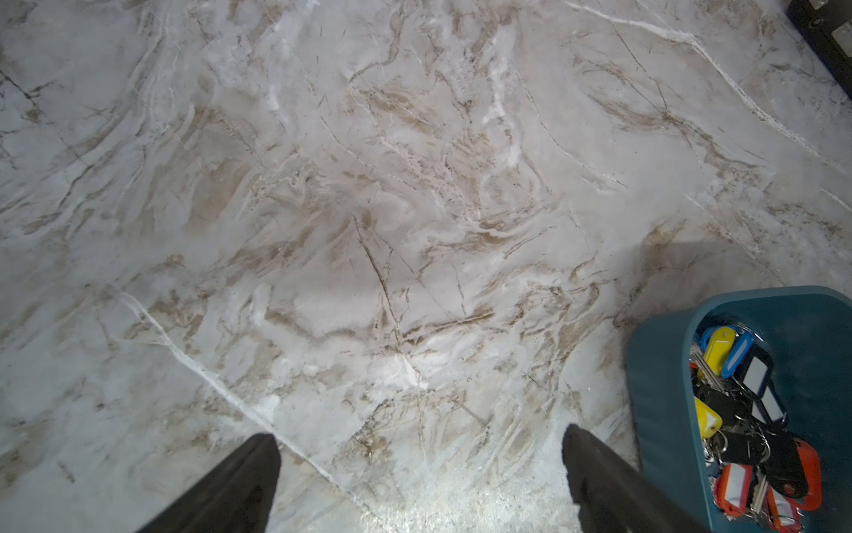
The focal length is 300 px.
[request] How far is it from the fingertips to the yellow-tagged key located at (723, 337)?
[reply] 0.297 metres
